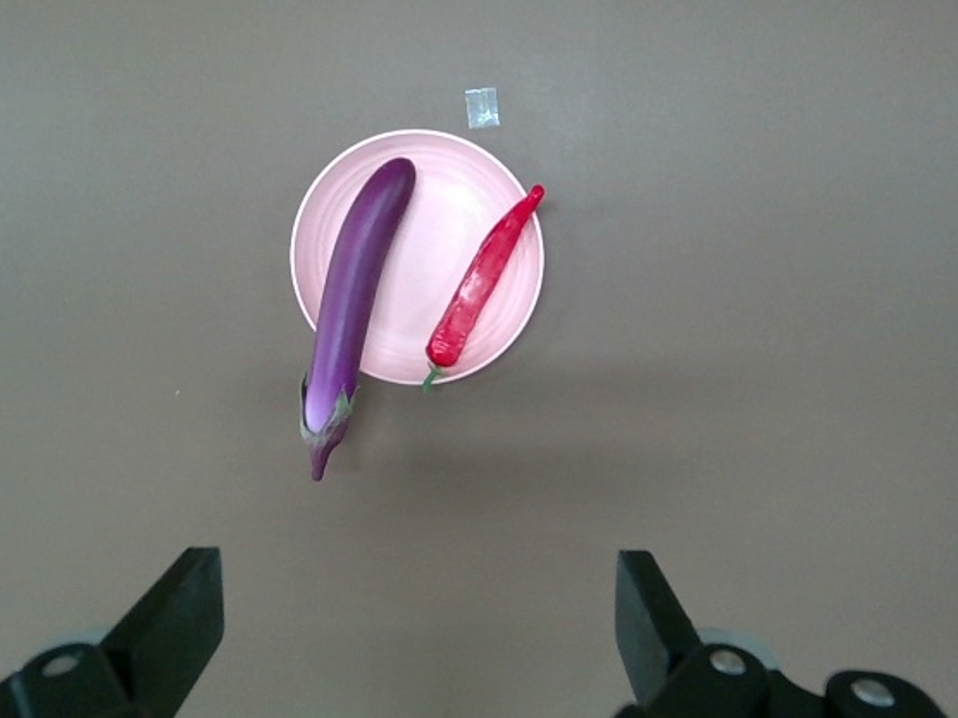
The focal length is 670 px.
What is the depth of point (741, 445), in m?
0.538
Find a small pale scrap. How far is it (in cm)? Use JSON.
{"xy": [483, 114], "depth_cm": 51.8}
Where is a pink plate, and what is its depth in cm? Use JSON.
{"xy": [464, 193], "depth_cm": 51.9}
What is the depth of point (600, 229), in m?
0.524
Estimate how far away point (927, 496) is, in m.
0.535
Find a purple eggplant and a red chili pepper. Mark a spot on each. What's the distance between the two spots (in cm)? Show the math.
Purple eggplant: pixel (367, 231), depth ≈ 48.8 cm
Red chili pepper: pixel (483, 274), depth ≈ 50.8 cm
Gap across the image ≈ 9.0 cm
Depth gap = 50.8 − 48.8 = 2.0 cm
Distance = √(gap across the image² + depth gap²) = √(9.0² + 2.0²) = 9.2 cm
